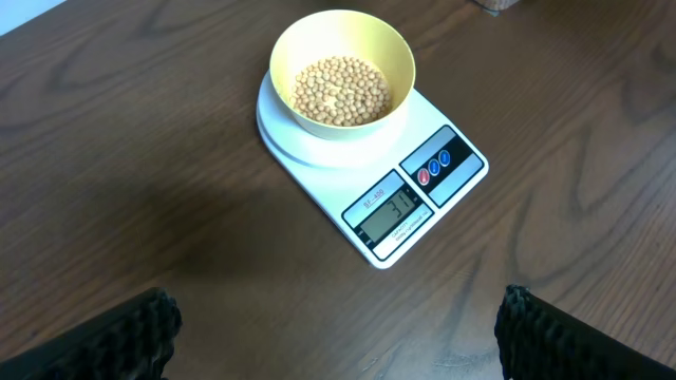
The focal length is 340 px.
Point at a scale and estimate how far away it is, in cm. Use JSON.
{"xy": [386, 181], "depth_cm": 31.0}
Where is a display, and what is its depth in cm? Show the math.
Location: (395, 209)
Opposite edges: (367, 234), (407, 197)
Size in pixels = √((407 - 367)² + (234 - 197)²) = 54 px
Real size ≈ 4.9 cm
Depth = focal length · real size / size in pixels = 340 · 4.9 / 54 = 30.9 cm
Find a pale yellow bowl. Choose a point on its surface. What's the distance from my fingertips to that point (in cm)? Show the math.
Where the fingertips would meet: pixel (337, 311), depth ≈ 9.5 cm
Pale yellow bowl: pixel (341, 33), depth ≈ 31.3 cm
Ahead = object depth - fingertip depth = 31.3 - 9.5 = 21.8 cm
Right of the fingertips ≈ 0.2 cm
Down from the fingertips ≈ -17.8 cm
Total distance = √(ahead² + right² + down²) = √(21.8² + 0.2² + (-17.8)²) = 28.1 cm
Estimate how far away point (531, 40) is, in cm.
40.4
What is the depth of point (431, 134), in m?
0.33
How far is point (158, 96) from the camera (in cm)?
35.9
